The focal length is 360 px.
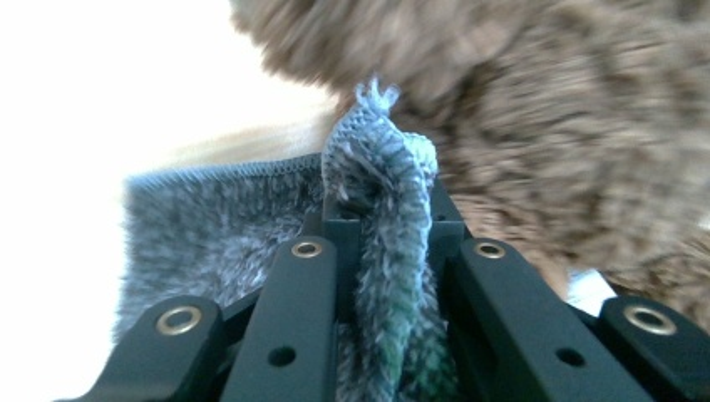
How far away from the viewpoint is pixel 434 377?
0.238 feet

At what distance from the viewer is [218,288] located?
0.422 ft

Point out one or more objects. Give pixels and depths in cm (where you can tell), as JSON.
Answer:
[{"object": "brown plush teddy bear", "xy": [545, 126]}, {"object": "small white tag", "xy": [590, 288]}, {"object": "grey knit garment", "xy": [372, 193], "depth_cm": 8.9}]

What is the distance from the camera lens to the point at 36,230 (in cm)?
13.1

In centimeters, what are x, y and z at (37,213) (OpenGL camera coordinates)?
(-11.7, -0.5, -13.4)

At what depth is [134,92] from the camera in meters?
0.165

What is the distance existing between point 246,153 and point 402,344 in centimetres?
12.0

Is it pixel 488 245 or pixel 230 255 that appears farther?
pixel 230 255

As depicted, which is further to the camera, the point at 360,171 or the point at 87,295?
the point at 87,295

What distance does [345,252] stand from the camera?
0.286 feet

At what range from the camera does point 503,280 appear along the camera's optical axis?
0.068m

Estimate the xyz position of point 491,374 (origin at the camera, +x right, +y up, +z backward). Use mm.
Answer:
(25, -31, -64)

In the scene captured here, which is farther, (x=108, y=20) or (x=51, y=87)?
(x=108, y=20)

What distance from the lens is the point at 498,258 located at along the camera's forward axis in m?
0.075

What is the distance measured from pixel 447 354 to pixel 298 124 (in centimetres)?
13.3

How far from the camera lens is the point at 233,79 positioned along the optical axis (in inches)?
7.14

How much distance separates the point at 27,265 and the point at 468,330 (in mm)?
147
